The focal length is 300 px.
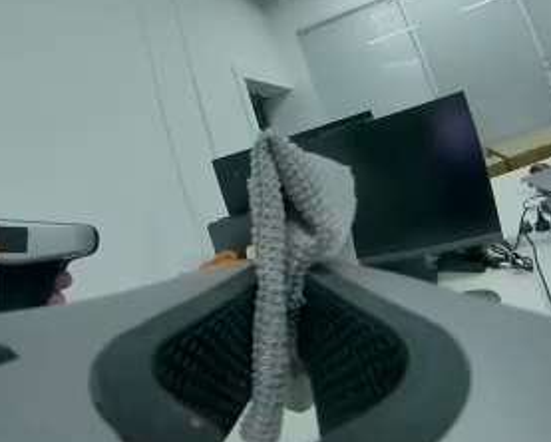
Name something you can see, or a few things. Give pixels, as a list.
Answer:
- grey knitted cloth (283, 263)

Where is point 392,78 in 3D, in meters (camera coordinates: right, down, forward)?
(1.205, -1.371, 2.665)

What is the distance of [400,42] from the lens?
250.4cm

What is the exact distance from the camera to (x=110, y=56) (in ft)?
3.421

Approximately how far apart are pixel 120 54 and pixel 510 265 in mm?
1557

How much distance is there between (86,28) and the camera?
0.929 metres

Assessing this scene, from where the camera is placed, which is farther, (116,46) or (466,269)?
(116,46)

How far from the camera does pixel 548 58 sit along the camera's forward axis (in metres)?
2.020

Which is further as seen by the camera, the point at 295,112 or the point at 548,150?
the point at 295,112

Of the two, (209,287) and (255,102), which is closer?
(209,287)

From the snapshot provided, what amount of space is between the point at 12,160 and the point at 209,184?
93.9cm

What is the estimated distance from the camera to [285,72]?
9.750 ft

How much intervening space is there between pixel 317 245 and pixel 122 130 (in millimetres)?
1236

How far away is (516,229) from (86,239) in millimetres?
924

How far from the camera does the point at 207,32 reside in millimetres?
1718

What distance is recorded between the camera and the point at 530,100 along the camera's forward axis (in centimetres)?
224.9

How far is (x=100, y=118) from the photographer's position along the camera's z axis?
1.006 metres

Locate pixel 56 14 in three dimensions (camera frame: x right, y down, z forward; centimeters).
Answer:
(-84.9, -69.5, 80.4)
